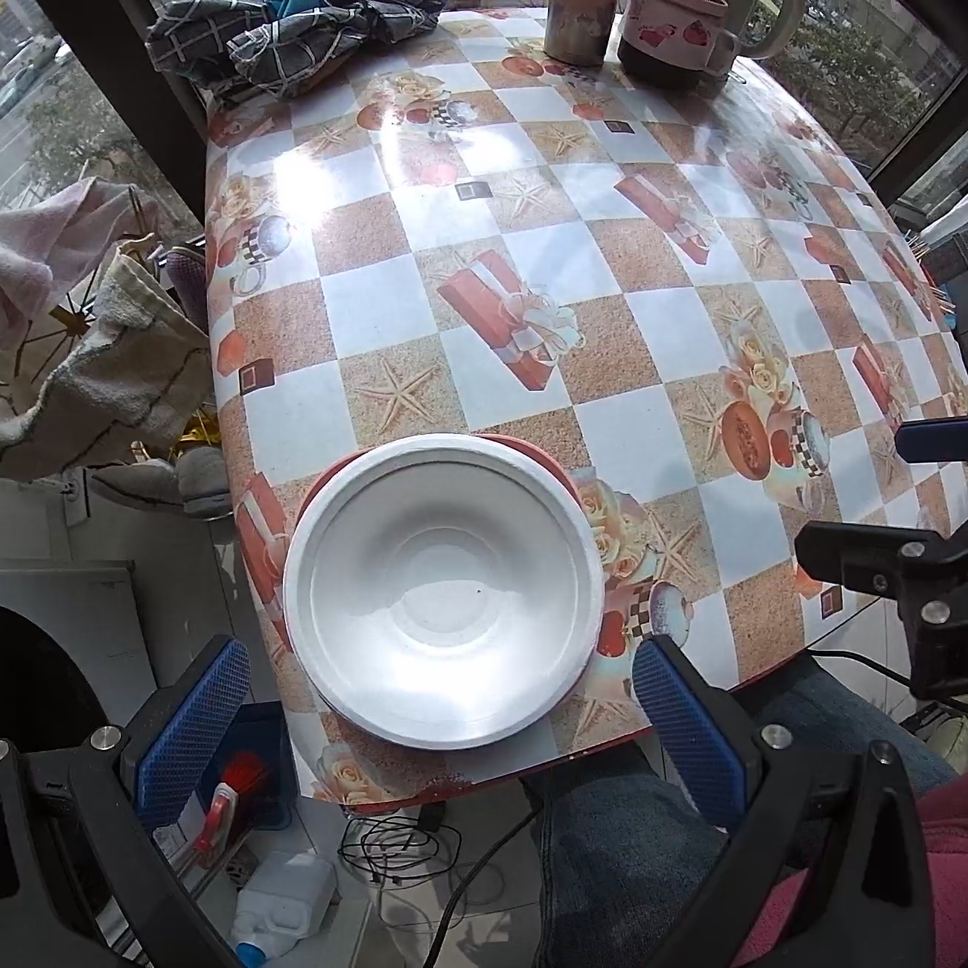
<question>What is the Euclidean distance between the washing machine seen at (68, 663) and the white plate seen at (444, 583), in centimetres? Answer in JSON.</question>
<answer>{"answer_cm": 64.5}</answer>
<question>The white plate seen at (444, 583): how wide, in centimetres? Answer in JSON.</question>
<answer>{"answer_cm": 12.6}</answer>
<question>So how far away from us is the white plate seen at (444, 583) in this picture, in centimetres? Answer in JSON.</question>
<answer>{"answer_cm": 21.4}</answer>
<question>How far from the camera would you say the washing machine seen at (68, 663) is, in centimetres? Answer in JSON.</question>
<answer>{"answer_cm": 48.2}</answer>
